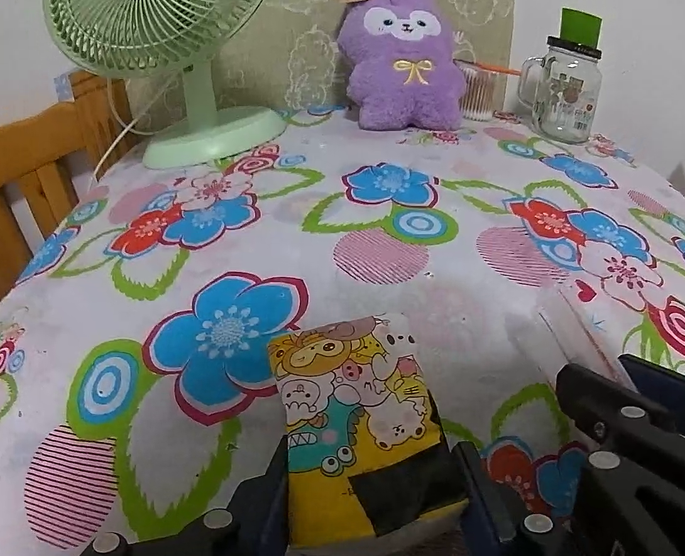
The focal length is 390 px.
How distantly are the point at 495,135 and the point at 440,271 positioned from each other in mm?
297

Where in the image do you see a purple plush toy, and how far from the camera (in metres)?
(403, 66), 0.384 metres

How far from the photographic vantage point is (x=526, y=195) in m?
0.287

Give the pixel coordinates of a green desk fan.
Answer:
(163, 28)

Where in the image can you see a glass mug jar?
(566, 92)

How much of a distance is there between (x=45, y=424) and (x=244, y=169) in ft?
0.882

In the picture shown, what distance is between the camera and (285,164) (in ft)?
1.128

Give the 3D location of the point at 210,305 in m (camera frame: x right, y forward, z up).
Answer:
(-0.070, 0.196, -0.013)

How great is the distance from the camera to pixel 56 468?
12.1cm

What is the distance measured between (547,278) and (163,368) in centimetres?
20.9

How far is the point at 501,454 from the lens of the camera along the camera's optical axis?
0.403 feet

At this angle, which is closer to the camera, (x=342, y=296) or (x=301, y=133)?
(x=342, y=296)

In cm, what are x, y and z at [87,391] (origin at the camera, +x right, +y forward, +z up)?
(-12.8, 15.5, -4.9)

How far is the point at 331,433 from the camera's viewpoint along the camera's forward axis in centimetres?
10.0

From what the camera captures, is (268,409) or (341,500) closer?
(341,500)

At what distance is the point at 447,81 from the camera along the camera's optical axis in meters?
0.396

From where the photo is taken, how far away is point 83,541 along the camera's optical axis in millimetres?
98

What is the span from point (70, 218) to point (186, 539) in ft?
1.216

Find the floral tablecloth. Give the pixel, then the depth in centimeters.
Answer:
(181, 462), 12.7 centimeters

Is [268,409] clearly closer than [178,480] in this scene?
No

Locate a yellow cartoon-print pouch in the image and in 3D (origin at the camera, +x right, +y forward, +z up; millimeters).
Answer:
(364, 430), at (6, 101, -42)

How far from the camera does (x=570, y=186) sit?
0.309m
